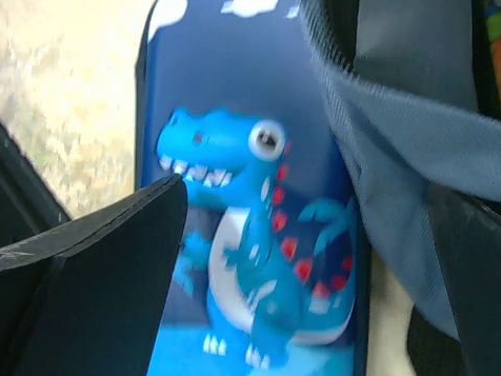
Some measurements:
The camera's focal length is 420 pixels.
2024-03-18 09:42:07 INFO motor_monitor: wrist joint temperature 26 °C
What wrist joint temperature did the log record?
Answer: 26 °C
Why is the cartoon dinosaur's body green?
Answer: It isn't green; the dinosaur is blue with a white belly.
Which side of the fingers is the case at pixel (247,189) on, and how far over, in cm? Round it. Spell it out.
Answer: left by two centimetres
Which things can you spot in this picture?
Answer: A dinosaur case, grey-blue strap or fabric, black gripper fingers, a speckled surface
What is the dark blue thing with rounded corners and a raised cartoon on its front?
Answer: It looks like a case with a dinosaur design on it.
